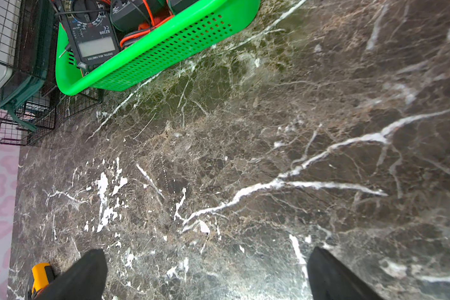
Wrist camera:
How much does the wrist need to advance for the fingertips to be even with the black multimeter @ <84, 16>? About 10.4 in.
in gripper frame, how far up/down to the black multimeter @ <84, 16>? Up: 3.9 in.
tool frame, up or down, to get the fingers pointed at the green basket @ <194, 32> Up.
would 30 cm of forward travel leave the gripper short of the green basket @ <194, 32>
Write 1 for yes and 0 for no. 0
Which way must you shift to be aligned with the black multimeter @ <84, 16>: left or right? Left.
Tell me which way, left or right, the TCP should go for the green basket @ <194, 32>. Left.
